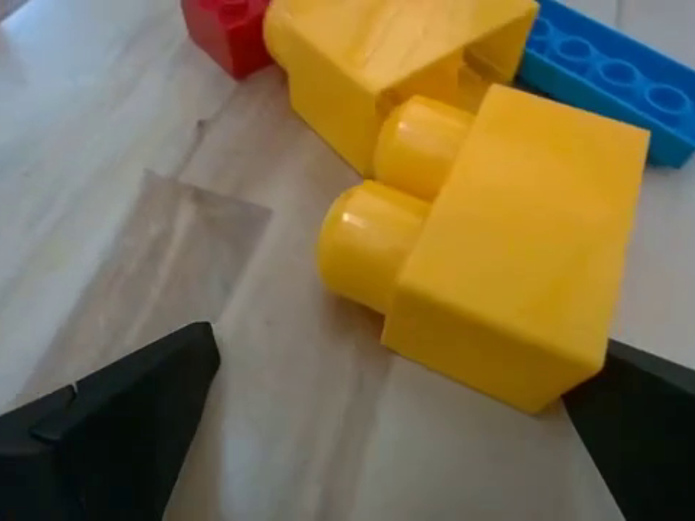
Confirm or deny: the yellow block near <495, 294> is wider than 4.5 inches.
no
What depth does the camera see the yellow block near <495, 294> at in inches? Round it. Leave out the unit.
3
